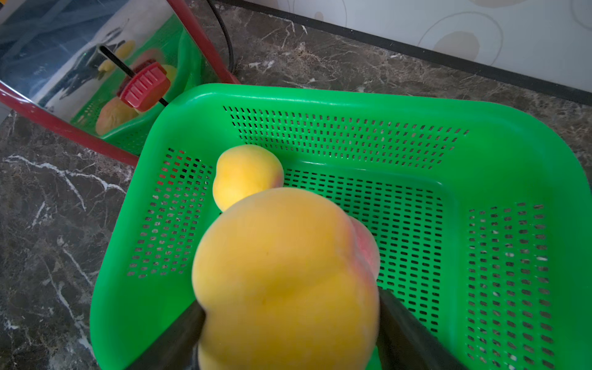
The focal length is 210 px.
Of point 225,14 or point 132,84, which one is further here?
point 225,14

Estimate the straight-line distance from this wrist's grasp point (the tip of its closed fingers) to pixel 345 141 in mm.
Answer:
178

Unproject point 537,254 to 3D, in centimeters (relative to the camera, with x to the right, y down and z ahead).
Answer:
(18.4, 5.0, 15.7)

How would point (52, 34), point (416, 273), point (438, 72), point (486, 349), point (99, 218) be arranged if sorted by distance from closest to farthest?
1. point (52, 34)
2. point (486, 349)
3. point (416, 273)
4. point (438, 72)
5. point (99, 218)

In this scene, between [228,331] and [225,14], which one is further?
[225,14]

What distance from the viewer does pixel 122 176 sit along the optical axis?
335mm

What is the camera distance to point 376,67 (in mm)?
305

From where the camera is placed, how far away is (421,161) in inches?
9.17

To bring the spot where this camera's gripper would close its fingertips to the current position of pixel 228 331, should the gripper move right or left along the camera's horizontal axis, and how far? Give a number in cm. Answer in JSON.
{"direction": "left", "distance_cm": 2.2}

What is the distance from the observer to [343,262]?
2.87 inches

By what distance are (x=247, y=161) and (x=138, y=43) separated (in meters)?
0.13

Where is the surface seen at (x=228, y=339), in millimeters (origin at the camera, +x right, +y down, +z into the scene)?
(-22, 47, 67)

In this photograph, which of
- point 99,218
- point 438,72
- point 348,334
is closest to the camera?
point 348,334

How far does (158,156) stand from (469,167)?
32.0cm

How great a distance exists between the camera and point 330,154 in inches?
10.35

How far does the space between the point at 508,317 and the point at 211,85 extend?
33.6 centimetres

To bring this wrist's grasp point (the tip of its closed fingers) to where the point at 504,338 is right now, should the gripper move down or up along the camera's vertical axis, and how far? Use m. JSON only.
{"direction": "down", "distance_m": 0.068}

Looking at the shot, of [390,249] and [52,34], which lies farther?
[390,249]

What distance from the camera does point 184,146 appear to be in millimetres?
243

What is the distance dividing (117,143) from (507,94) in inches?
18.38

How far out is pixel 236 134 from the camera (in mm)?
270

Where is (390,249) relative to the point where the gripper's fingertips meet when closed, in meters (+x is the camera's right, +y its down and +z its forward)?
(0.110, 0.021, 0.146)

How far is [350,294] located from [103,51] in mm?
246

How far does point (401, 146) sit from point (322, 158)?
0.09 meters

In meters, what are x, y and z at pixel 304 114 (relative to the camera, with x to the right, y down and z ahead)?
(0.010, -0.066, 0.211)

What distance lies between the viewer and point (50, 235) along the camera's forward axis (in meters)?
0.33

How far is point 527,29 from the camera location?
0.25 metres
